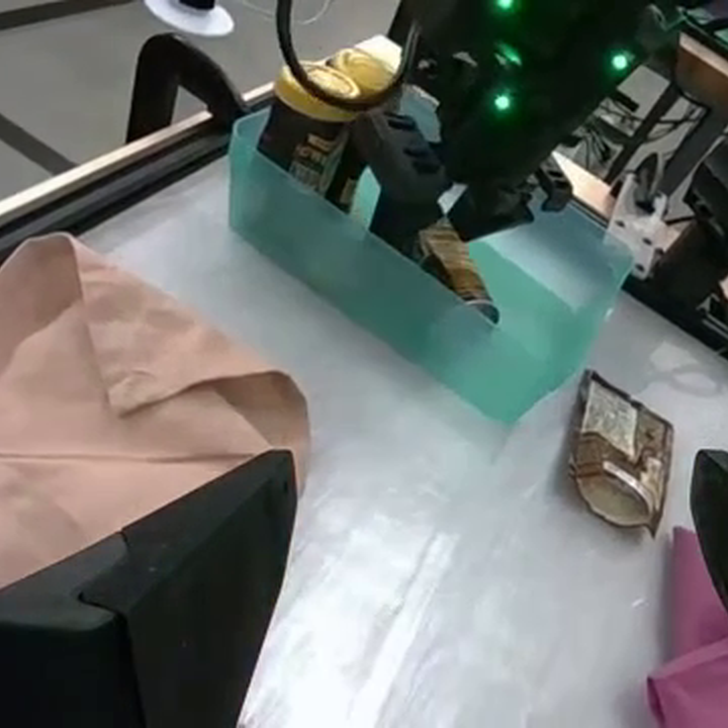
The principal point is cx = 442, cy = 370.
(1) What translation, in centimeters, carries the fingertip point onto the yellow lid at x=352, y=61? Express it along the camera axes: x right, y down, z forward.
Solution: (-6.5, -21.1, 29.7)
